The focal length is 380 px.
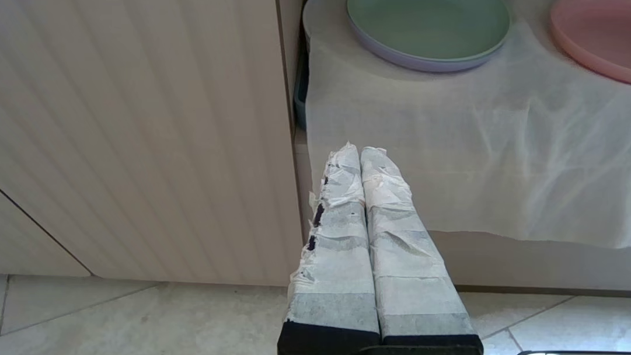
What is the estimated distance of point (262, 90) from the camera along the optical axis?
1.182 ft

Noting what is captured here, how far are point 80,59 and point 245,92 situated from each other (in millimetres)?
147

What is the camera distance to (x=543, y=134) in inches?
16.30

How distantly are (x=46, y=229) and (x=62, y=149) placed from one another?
0.728 ft

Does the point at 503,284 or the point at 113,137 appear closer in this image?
the point at 113,137

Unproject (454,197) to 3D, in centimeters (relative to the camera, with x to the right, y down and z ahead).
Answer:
(17.5, 2.4, 47.4)

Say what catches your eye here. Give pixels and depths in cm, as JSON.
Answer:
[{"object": "green plate", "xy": [426, 12], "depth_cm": 49.5}, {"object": "salmon-pink plate", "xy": [618, 38], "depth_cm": 46.1}]

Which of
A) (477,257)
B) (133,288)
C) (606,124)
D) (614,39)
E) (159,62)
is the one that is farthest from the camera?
(133,288)

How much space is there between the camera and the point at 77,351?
28.12 inches

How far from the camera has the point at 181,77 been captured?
0.355 metres

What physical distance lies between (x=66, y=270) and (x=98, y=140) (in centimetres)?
41.6

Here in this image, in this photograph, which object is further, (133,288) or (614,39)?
(133,288)

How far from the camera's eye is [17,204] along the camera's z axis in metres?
0.544

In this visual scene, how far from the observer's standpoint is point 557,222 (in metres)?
0.493

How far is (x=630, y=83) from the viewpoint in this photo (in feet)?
1.318

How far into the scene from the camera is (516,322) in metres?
0.712

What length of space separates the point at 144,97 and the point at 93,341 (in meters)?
0.582

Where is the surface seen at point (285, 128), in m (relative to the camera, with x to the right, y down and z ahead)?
(-0.031, -0.051, 0.398)
